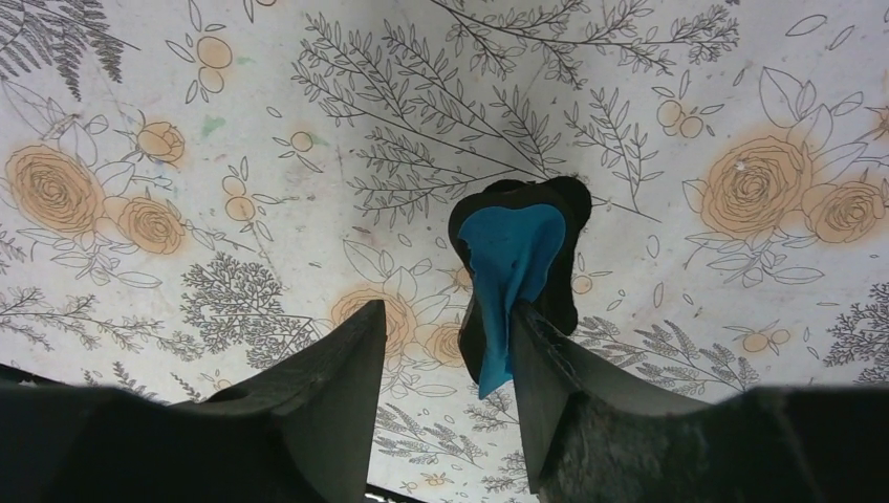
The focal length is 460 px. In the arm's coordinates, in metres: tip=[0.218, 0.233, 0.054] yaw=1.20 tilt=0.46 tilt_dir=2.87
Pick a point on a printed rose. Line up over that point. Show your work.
Printed rose: at (760, 177)
Where the gripper would land: (453, 248)
Offset right in the image ≈ 0.120 m
Offset up in the image ≈ 0.033 m
Image right, in the arm's axes = (cos(yaw), sin(yaw)) = (cos(1.20), sin(1.20)) = (0.362, 0.932)
Image up, in the arm's axes = (-sin(yaw), cos(yaw)) = (-0.932, 0.362)
Move = offset right * image right + offset up * image up = 0.120 * (0.362, 0.932) + 0.033 * (-0.932, 0.362) = (0.013, 0.124) m
Target = tip + move = (0.218, 0.233) + (0.013, 0.124) = (0.231, 0.357) m
Distance to move = sqrt(0.013^2 + 0.124^2) = 0.125 m
Lined up before moving (within 0.02 m)? 0.125 >= 0.02, so no
